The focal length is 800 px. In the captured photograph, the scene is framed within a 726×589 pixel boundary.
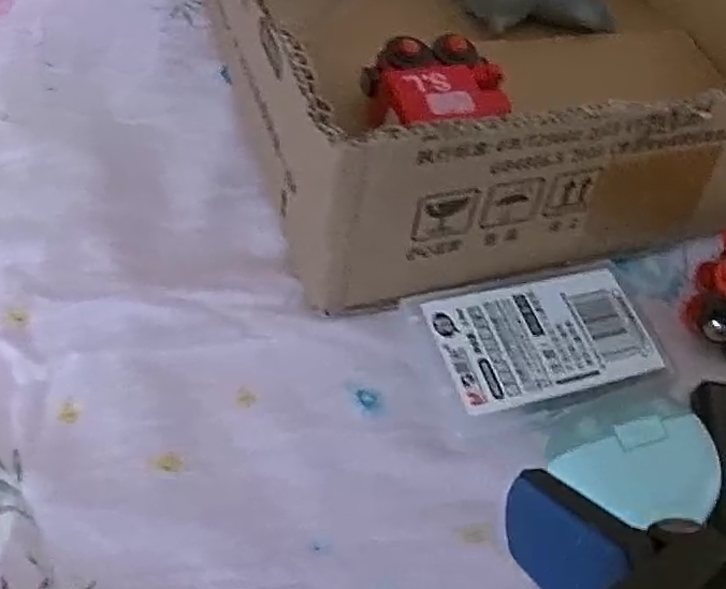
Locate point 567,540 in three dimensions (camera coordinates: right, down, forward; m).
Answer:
(0.032, 0.037, 0.115)

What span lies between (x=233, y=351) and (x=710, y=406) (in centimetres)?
15.6

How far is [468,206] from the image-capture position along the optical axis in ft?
0.80

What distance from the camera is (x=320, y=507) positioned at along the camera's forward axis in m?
0.22

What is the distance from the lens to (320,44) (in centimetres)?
34.8

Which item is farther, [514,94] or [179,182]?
[514,94]

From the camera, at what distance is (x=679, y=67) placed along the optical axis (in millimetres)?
370

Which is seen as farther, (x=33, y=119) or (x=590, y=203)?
(x=33, y=119)

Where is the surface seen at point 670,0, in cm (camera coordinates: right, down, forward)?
(17.3, -15.8, 39.6)

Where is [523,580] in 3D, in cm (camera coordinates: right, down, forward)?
(4.7, 8.1, 21.5)

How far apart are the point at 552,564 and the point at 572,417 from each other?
13.1cm

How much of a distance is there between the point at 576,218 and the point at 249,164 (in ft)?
0.41

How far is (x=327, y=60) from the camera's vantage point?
0.34 meters

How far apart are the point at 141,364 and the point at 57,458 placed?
4.1 centimetres

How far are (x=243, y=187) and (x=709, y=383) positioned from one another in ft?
0.60

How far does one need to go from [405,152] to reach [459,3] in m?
0.21

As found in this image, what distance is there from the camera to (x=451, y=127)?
0.21 m

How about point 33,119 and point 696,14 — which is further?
point 696,14

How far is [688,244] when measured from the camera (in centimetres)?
31.3

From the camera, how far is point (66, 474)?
213 millimetres

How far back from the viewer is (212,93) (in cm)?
33.2

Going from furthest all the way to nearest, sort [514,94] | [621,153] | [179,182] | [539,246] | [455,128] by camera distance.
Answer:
[514,94], [179,182], [539,246], [621,153], [455,128]

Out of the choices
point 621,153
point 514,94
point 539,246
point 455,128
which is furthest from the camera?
point 514,94
